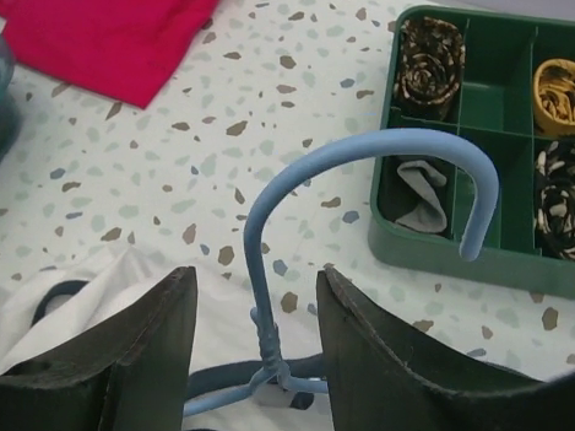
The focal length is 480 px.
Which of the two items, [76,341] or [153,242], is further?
[153,242]

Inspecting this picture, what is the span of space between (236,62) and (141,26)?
0.118m

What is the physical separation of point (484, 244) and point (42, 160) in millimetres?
437

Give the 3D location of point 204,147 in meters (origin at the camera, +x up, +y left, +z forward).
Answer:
(0.068, 0.085, 0.486)

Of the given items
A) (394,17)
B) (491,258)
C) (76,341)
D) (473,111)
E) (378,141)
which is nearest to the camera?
(76,341)

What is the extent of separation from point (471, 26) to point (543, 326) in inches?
10.75

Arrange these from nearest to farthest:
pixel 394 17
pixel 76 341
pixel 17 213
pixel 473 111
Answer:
pixel 76 341 → pixel 17 213 → pixel 473 111 → pixel 394 17

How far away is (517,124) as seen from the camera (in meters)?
0.445

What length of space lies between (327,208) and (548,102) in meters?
0.222

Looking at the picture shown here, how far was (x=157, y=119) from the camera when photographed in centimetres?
50.3

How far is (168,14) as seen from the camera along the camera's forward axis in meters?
0.540

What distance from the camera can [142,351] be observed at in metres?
0.084

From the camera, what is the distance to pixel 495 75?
497 millimetres

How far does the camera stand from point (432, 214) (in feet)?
1.260

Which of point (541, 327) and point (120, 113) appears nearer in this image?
point (541, 327)

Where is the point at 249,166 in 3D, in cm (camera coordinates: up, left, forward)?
(4.8, 3.8, 47.6)

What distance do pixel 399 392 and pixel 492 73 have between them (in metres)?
0.499

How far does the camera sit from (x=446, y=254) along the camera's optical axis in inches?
14.65

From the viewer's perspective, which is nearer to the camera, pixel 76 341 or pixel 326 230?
pixel 76 341

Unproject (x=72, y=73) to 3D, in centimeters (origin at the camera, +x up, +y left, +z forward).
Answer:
(15.9, 23.9, 52.4)

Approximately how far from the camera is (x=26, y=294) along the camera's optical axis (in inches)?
15.13

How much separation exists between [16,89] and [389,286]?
1.493 ft

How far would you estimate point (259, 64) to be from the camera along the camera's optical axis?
53.3 cm
